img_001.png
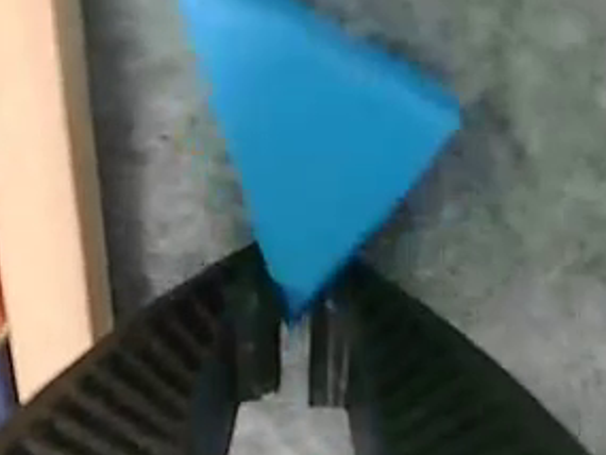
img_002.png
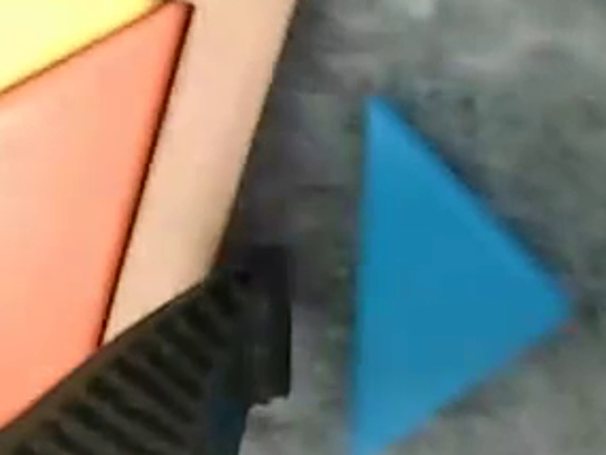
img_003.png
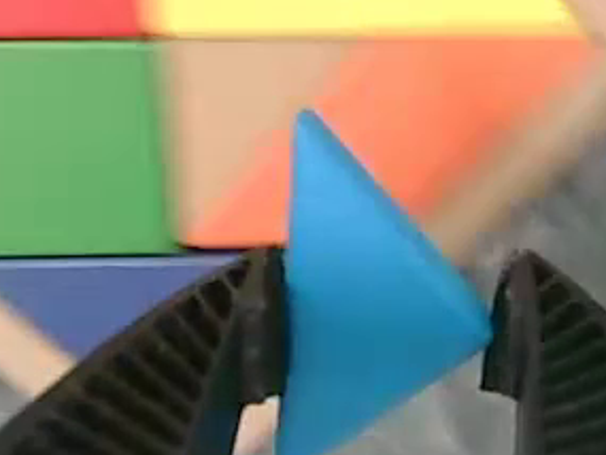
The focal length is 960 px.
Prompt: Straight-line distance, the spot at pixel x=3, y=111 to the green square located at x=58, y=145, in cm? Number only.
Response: 1.0

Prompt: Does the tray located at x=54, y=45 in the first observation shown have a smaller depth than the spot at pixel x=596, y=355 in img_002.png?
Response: yes

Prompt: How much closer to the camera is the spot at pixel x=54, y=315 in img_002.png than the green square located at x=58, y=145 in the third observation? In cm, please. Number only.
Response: 4.2

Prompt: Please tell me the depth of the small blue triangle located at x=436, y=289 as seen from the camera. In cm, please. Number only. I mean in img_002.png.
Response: 12.0

